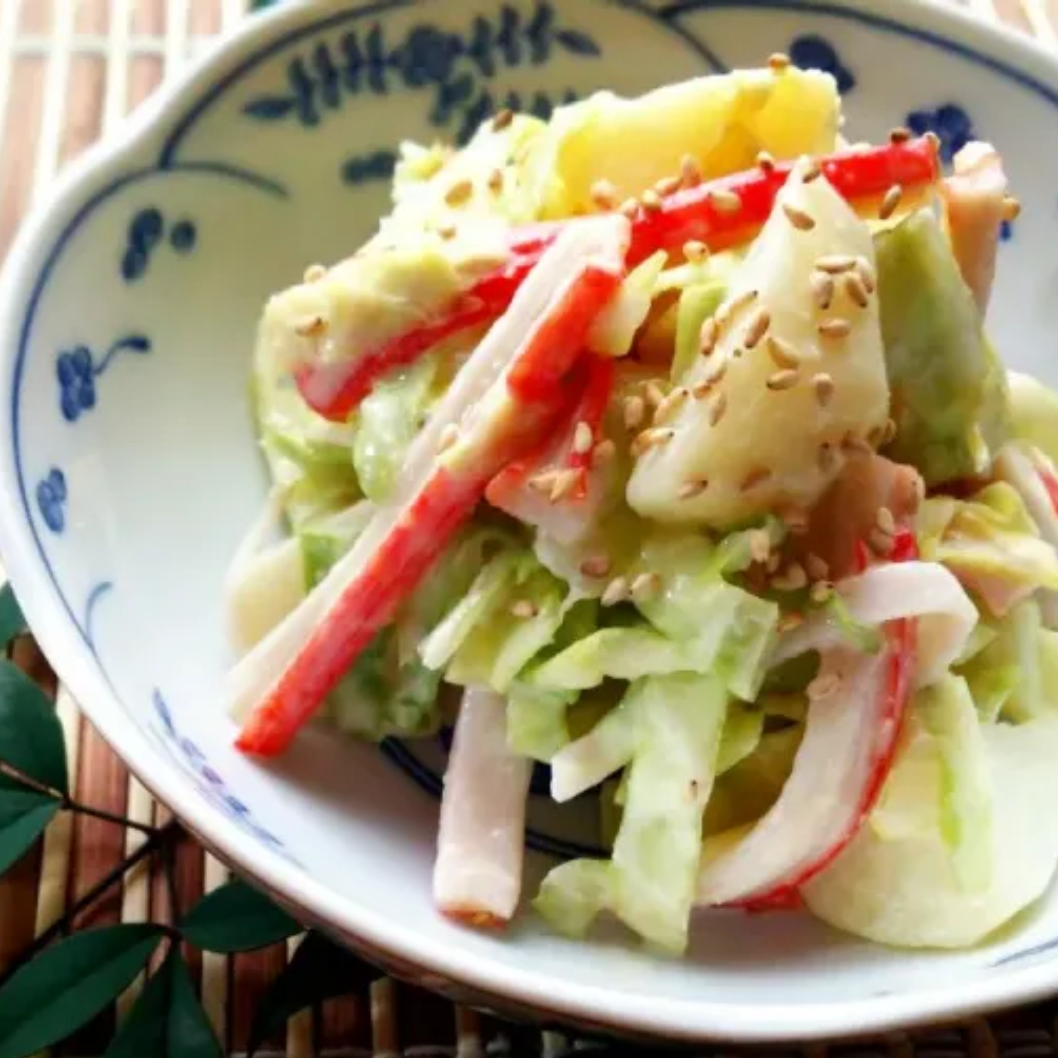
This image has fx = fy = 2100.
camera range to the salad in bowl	178 mm
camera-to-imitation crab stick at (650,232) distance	186 mm
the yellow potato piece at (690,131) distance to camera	193 mm
